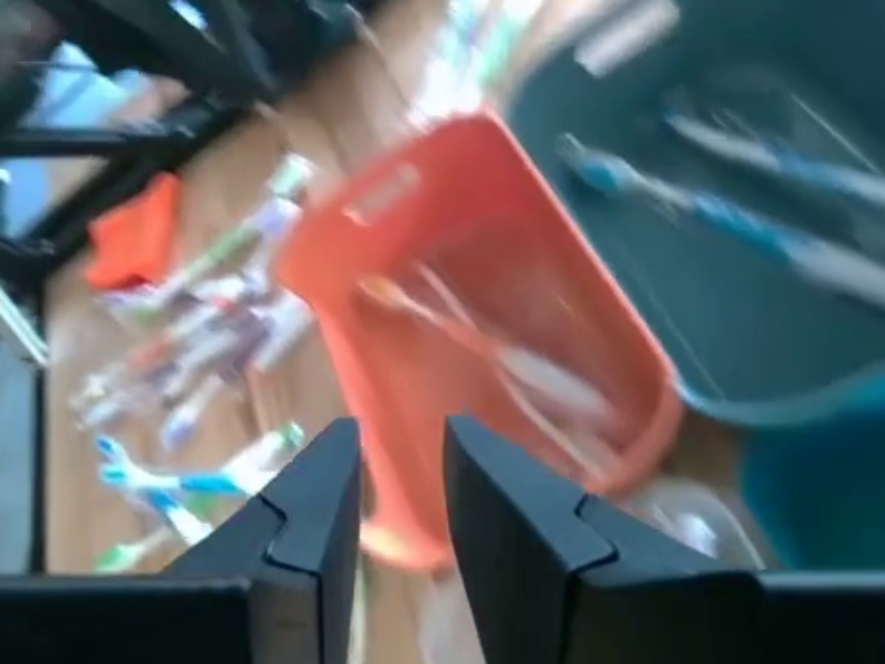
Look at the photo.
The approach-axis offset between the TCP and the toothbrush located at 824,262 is sixteen centimetres.
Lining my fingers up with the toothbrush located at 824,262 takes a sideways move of nineteen centimetres right.
